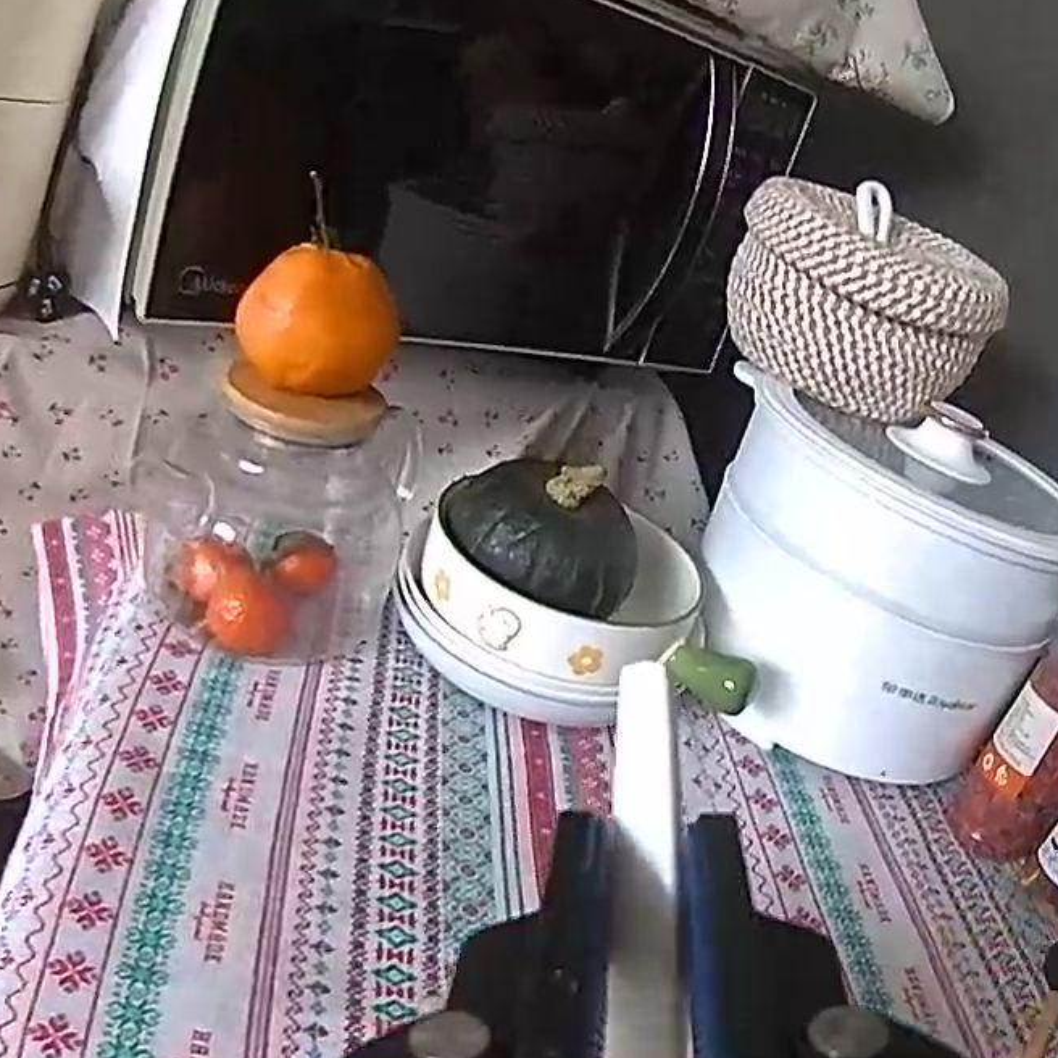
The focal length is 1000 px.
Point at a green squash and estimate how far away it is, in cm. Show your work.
Position in the image: (547, 529)
Edge pixels: (445, 522), (636, 548)
Apparent size = sqrt((636 - 445)^2 + (548 - 522)^2) = 193 px
Actual size: about 9.9 cm
Depth = focal length * actual size / apparent size = 1000 * 9.9 / 193 = 51.3 cm
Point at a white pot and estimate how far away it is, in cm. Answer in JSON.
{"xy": [897, 573], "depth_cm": 49.3}
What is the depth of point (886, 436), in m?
0.56
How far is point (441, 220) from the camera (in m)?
0.56
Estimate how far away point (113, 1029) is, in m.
0.27
